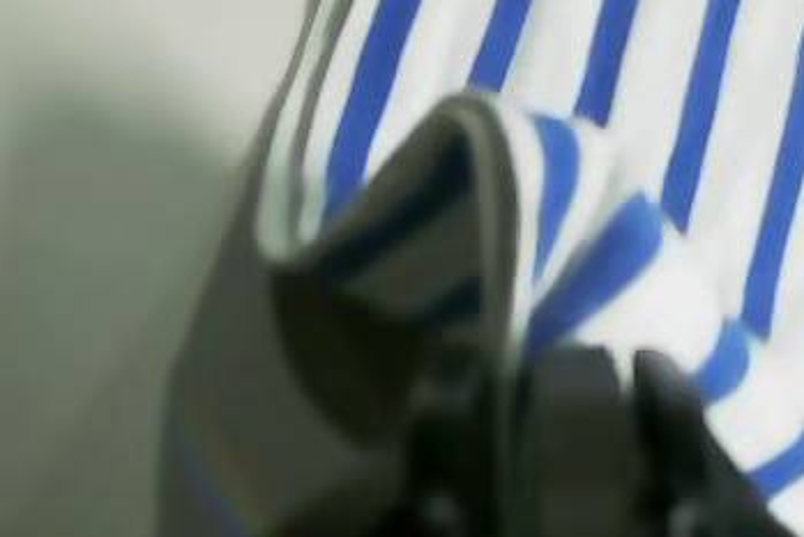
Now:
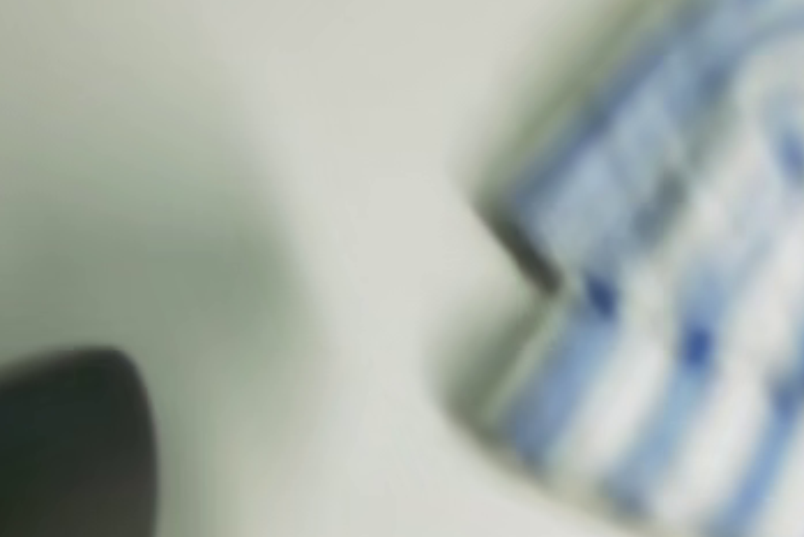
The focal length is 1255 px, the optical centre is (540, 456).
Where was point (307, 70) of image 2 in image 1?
out of view
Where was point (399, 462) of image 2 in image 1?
out of view
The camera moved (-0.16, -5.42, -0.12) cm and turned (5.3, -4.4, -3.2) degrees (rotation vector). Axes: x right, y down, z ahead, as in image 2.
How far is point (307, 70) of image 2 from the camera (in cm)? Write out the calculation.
Same point in image 1: out of view, so can't triangulate
Depth ~ 20.8 cm
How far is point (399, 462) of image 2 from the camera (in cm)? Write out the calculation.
Same point in image 1: out of view, so can't triangulate
Depth ~ 19.4 cm
